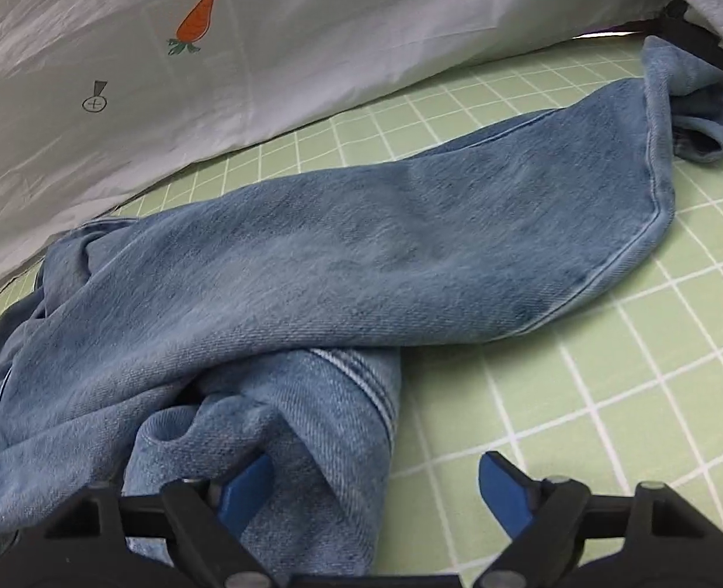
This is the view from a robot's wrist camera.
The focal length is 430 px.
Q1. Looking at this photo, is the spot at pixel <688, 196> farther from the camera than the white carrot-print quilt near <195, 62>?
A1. no

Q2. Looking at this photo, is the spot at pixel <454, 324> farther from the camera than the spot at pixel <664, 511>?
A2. yes

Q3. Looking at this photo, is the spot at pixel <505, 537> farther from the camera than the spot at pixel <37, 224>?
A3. no

